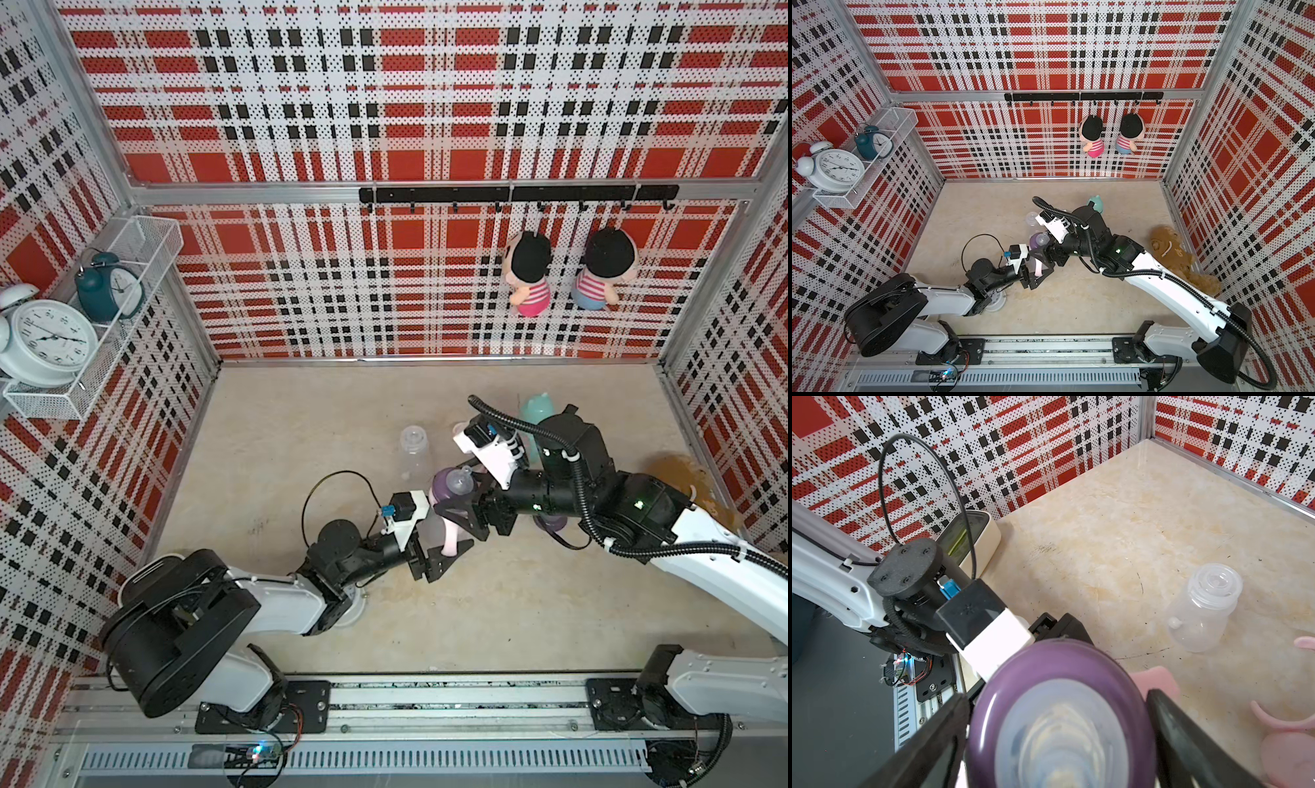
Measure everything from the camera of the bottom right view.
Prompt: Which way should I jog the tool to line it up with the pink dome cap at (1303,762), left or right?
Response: From what I can see, right.

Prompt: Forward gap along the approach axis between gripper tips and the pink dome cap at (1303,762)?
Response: Roughly 7.6 centimeters ahead of the tips.

